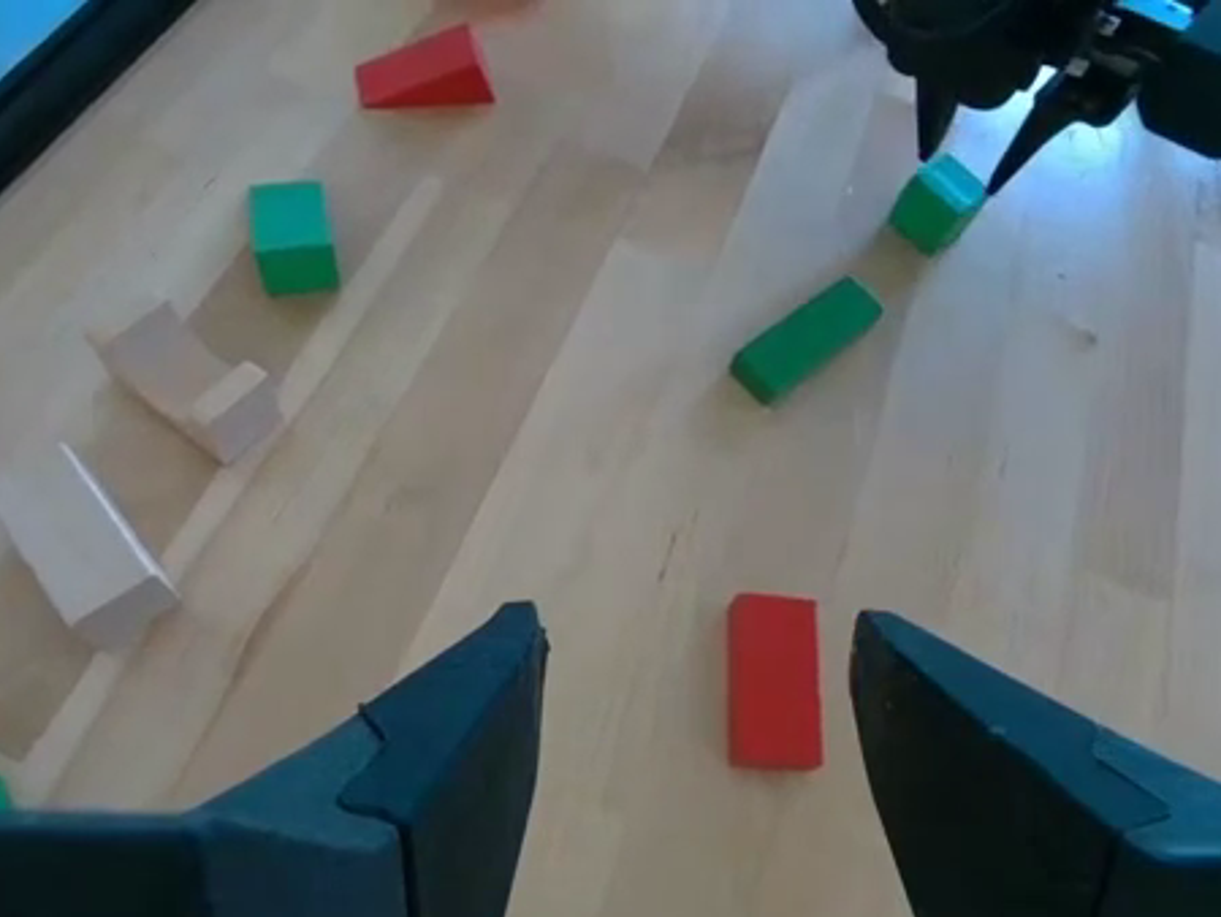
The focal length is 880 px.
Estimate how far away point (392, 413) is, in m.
0.353
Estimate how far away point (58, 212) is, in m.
0.371
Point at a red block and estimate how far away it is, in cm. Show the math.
Location: (771, 622)
Edge pixels: (774, 598), (774, 769)
Apparent size = 769 - 598 = 171 px
Actual size: about 6.2 cm
Distance from the camera = focal length * actual size / apparent size = 880 * 6.2 / 171 = 31.9 cm
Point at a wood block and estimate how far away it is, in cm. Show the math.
Location: (74, 538)
Edge pixels: (20, 466), (140, 634)
Apparent size = sqrt((140 - 20)^2 + (634 - 466)^2) = 206 px
Actual size: about 6.8 cm
Distance from the camera = focal length * actual size / apparent size = 880 * 6.8 / 206 = 29.0 cm
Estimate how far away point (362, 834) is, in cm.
5.6
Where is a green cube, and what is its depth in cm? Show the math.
Location: (291, 215)
Edge pixels: (254, 242), (329, 233)
Apparent size = sqrt((329 - 254)^2 + (242 - 233)^2) = 76 px
Actual size: about 3.0 cm
Distance from the camera = focal length * actual size / apparent size = 880 * 3.0 / 76 = 34.7 cm
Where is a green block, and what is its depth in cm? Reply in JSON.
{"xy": [834, 321], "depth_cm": 39.8}
